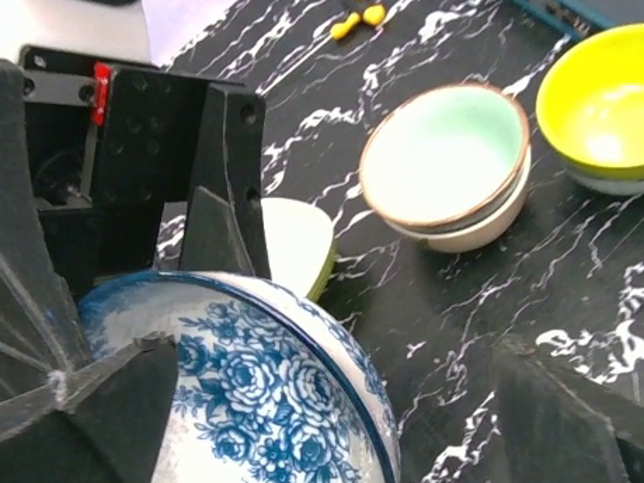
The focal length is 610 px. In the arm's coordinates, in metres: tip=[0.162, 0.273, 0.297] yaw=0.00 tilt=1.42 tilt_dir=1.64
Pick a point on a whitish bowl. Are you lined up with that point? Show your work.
Whitish bowl: at (298, 243)
Going straight down, the gripper lands at: (354, 367)
Error right in the picture ~ -0.135 m
Error up in the picture ~ 0.202 m
Picture right, in the arm's axes = (cos(yaw), sin(yaw)) = (cos(0.00), sin(0.00)) = (1.000, 0.000)
Picture up, in the arm's axes = (-sin(yaw), cos(yaw)) = (0.000, 1.000)
Move = error right * picture right + error up * picture up = -0.135 * (1.000, 0.000) + 0.202 * (0.000, 1.000) = (-0.135, 0.202) m
Target = tip + move = (0.162, 0.273) + (-0.135, 0.202) = (0.027, 0.475) m
Length of the move = sqrt((-0.135)**2 + 0.202**2) = 0.243 m
Lined up (within 0.02 m)? 0.243 >= 0.02, so no
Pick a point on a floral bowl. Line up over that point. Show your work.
Floral bowl: at (244, 479)
Going straight down, the gripper lands at: (354, 367)
Error right in the picture ~ -0.065 m
Error up in the picture ~ -0.012 m
Picture right, in the arm's axes = (cos(yaw), sin(yaw)) = (cos(0.00), sin(0.00)) = (1.000, 0.000)
Picture up, in the arm's axes = (-sin(yaw), cos(yaw)) = (0.000, 1.000)
Move = error right * picture right + error up * picture up = -0.065 * (1.000, 0.000) + (-0.012) * (0.000, 1.000) = (-0.065, -0.012) m
Target = tip + move = (0.162, 0.273) + (-0.065, -0.012) = (0.097, 0.261) m
Length of the move = sqrt((-0.065)**2 + (-0.012)**2) = 0.066 m
Lined up before moving (within 0.02 m)? 0.066 >= 0.02, so no
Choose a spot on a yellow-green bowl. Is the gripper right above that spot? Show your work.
Yellow-green bowl: at (630, 100)
Going straight down, the gripper lands at: (354, 367)
Error right in the picture ~ 0.121 m
Error up in the picture ~ 0.261 m
Picture right, in the arm's axes = (cos(yaw), sin(yaw)) = (cos(0.00), sin(0.00)) = (1.000, 0.000)
Picture up, in the arm's axes = (-sin(yaw), cos(yaw)) = (0.000, 1.000)
Move = error right * picture right + error up * picture up = 0.121 * (1.000, 0.000) + 0.261 * (0.000, 1.000) = (0.121, 0.261) m
Target = tip + move = (0.162, 0.273) + (0.121, 0.261) = (0.283, 0.534) m
Length of the move = sqrt(0.121**2 + 0.261**2) = 0.288 m
Lined up (within 0.02 m)? 0.288 >= 0.02, so no
